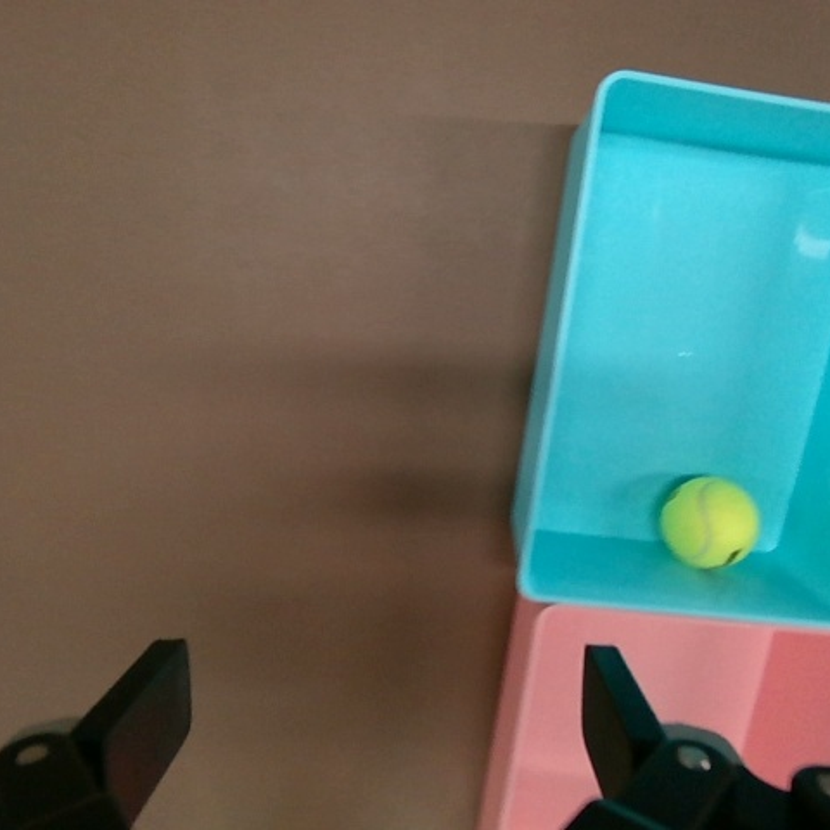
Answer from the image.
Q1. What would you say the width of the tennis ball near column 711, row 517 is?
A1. Maybe 6.7 centimetres.

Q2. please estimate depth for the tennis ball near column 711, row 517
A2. That's 48.1 centimetres.

